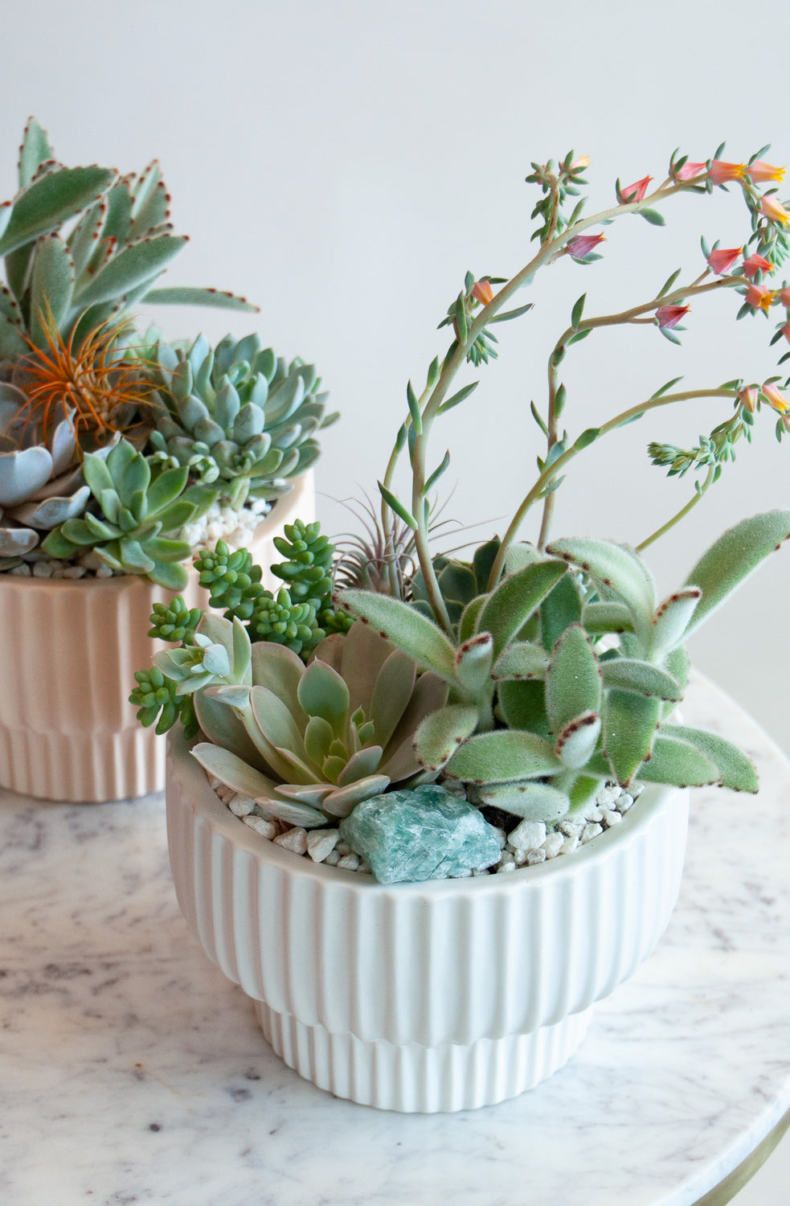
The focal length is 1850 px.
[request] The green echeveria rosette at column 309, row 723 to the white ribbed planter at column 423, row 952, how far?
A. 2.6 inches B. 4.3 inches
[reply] B. 4.3 inches
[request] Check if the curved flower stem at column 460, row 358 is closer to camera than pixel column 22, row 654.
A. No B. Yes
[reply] B. Yes
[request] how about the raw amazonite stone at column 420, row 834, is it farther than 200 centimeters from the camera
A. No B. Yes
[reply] A. No
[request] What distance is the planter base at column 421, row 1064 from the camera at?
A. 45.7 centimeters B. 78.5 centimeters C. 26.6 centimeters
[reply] B. 78.5 centimeters
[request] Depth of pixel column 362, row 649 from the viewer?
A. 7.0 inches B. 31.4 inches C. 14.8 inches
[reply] B. 31.4 inches
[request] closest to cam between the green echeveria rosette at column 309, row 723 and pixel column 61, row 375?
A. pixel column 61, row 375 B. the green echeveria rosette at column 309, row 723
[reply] B. the green echeveria rosette at column 309, row 723
